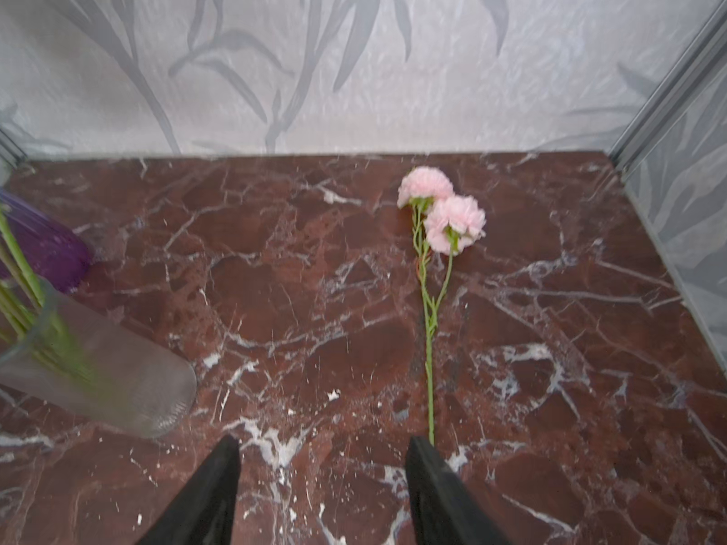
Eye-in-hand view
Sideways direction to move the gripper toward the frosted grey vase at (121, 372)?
left
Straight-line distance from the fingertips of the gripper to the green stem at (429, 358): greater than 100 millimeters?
yep
